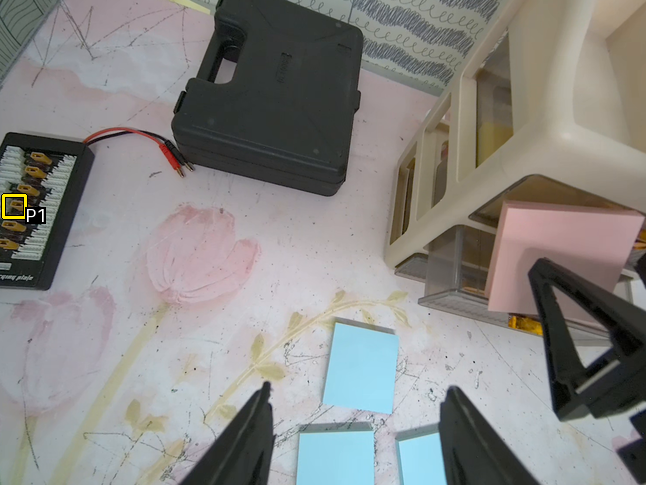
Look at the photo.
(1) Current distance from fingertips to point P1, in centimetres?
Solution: Roughly 37.4 cm
